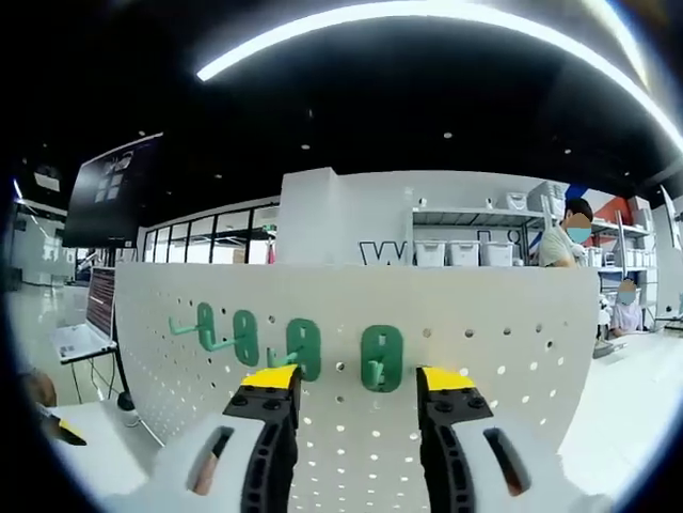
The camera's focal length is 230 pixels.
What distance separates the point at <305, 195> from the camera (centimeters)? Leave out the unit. 277.2
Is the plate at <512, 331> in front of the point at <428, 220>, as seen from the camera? Yes
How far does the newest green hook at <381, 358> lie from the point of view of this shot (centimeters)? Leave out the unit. 12.7
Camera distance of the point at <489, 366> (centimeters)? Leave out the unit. 11.0
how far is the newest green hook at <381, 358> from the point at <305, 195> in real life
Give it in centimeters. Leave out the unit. 286.9
